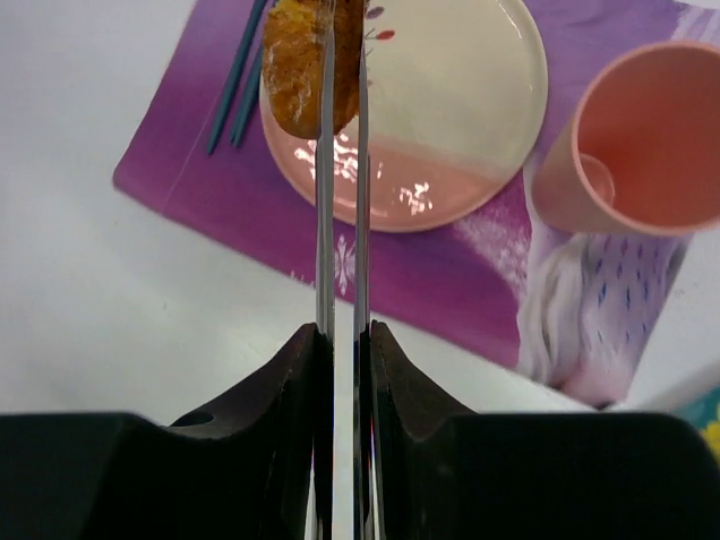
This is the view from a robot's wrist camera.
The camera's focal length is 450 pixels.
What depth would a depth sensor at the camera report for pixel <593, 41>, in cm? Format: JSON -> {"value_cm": 31.4}
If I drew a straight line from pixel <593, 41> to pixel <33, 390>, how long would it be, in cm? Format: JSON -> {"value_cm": 51.9}
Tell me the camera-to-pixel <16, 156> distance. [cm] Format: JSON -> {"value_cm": 38.2}
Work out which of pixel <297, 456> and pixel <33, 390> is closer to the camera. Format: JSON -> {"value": "pixel <297, 456>"}
